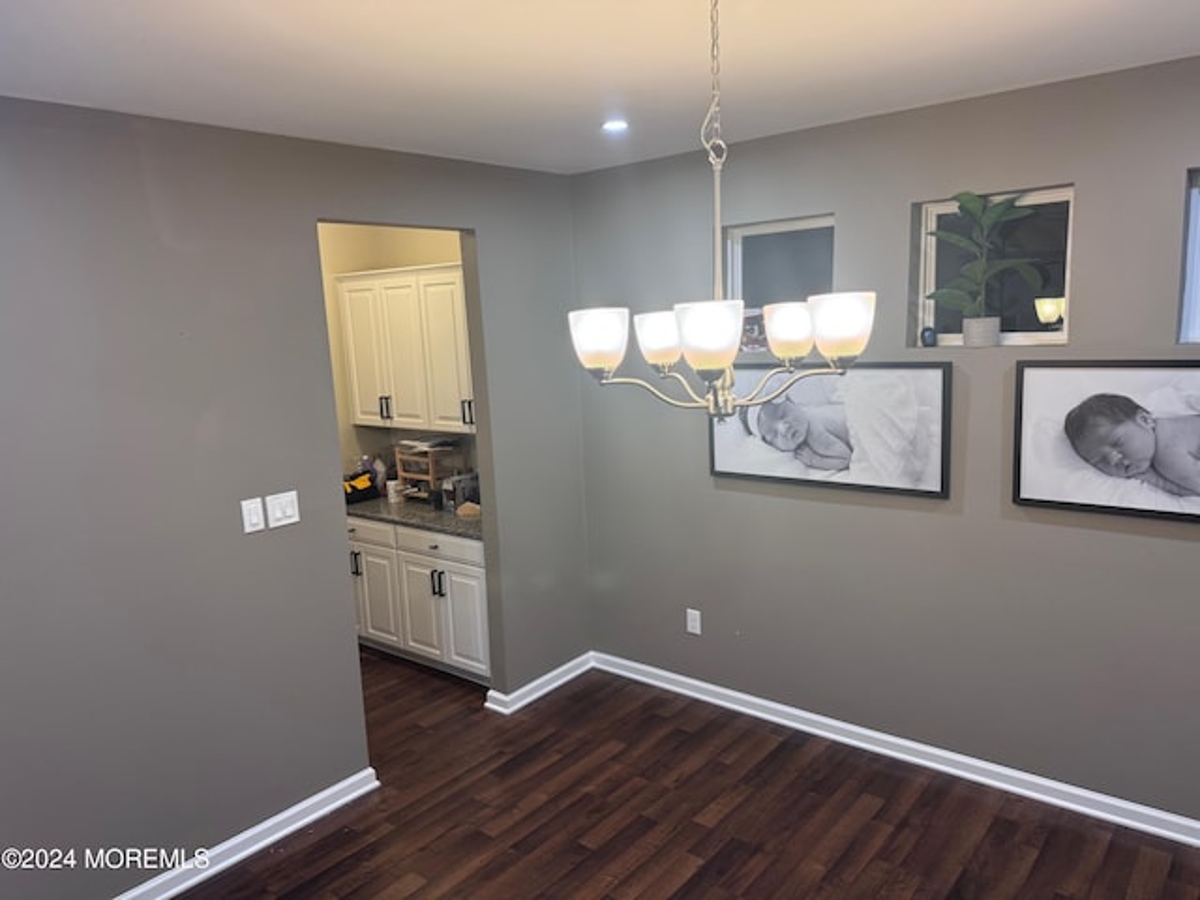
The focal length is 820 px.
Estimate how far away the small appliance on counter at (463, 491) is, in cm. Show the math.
Endpoints: (456, 474), (456, 510)
Real size ≈ 19.6 cm
Size in pixels = 510 - 474 = 36 px
Distance = focal length · real size / size in pixels = 820 · 19.6 / 36 = 446.4 cm
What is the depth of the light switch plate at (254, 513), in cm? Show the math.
Endpoints: (251, 498), (255, 532)
Real size ≈ 12.4 cm
Size in pixels = √((255 - 251)² + (532 - 498)²) = 34 px
Distance = focal length · real size / size in pixels = 820 · 12.4 / 34 = 299.1 cm
